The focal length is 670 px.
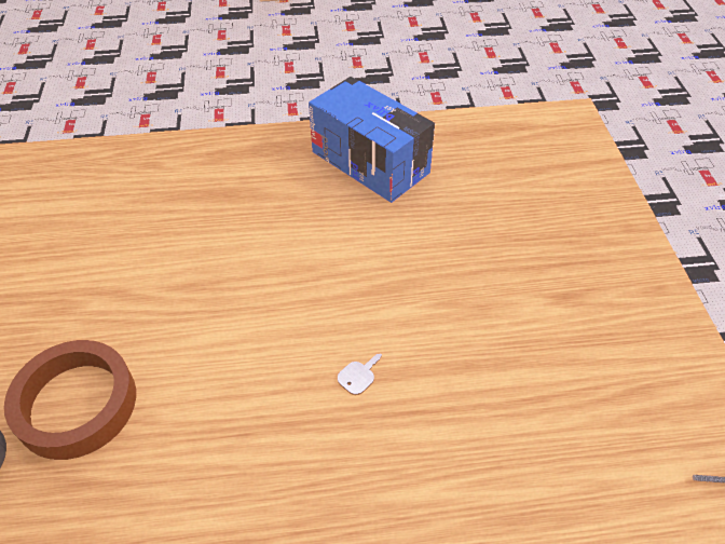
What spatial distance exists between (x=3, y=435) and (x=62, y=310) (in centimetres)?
13.3

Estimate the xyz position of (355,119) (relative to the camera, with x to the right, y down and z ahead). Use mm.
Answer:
(-7, -161, 705)

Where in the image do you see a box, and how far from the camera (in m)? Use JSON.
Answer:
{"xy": [371, 137], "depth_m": 0.686}

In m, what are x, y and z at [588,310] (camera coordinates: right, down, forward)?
(0.214, 0.036, 0.634)

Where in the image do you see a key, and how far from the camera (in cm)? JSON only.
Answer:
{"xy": [357, 376], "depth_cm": 58.6}

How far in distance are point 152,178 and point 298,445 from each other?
0.370 metres

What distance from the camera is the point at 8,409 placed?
1.783 ft

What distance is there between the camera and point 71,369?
0.595 meters

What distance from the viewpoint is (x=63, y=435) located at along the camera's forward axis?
529 millimetres

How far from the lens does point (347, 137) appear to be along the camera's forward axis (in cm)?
71.2

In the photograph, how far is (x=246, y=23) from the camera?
2.192m

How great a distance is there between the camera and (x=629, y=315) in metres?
0.630

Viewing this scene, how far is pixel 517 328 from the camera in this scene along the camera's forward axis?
621 millimetres

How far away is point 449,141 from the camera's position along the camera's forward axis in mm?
791

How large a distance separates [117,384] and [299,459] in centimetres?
16.5

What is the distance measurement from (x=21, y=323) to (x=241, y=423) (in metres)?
0.243
